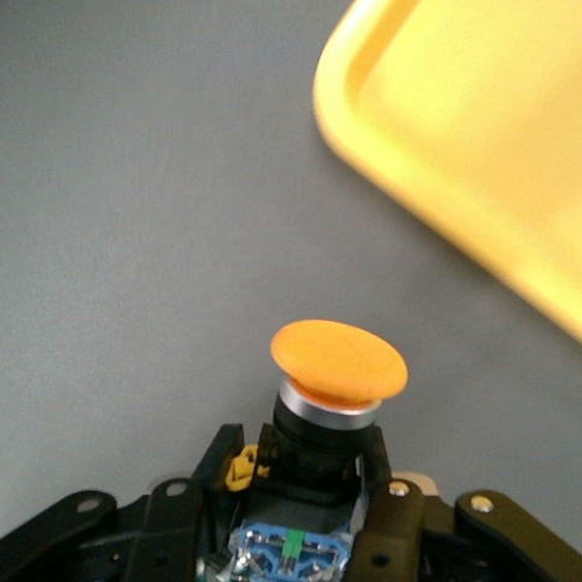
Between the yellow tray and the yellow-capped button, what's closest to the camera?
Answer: yellow-capped button
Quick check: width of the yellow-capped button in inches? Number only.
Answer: 1.5
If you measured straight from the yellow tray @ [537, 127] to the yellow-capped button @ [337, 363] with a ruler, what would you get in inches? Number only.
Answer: 8.0
